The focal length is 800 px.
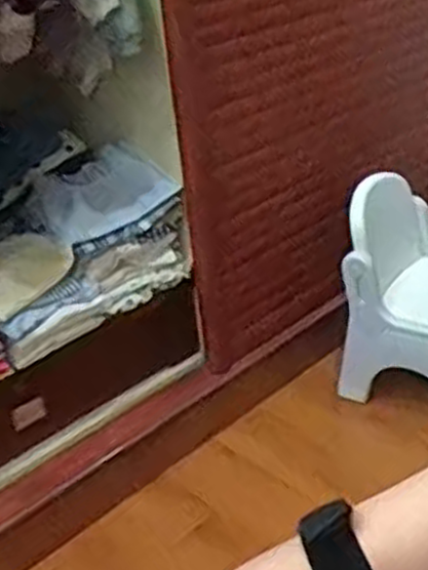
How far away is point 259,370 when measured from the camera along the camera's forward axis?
1.97 meters

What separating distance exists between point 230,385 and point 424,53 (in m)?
0.98

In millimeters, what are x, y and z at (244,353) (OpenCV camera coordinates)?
(75, 160, 1904)

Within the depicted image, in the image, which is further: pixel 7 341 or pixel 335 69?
pixel 335 69

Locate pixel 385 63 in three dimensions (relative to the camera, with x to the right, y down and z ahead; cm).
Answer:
(42.7, -55.5, 195.3)

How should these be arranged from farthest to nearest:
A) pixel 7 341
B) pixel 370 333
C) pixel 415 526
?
pixel 370 333 > pixel 7 341 > pixel 415 526

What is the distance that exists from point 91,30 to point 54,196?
14.45 inches

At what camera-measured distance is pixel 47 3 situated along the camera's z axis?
1.44 m

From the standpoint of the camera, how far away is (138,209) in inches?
68.26

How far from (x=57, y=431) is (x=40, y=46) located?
0.76m

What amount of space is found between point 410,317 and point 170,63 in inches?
32.63

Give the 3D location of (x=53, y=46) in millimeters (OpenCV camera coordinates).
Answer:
(-301, -453, 1543)

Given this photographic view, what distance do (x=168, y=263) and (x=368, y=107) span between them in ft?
2.16

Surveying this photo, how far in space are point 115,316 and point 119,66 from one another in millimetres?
516

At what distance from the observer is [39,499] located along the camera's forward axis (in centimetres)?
163.0

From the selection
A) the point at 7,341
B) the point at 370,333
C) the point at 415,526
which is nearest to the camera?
the point at 415,526

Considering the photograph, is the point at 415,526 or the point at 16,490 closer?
the point at 415,526

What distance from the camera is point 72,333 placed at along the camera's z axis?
5.261 ft

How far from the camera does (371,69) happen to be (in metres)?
1.93

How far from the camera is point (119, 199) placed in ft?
5.68

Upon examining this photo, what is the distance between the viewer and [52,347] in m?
1.59

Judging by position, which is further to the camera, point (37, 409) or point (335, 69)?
point (335, 69)

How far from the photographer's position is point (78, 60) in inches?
63.10
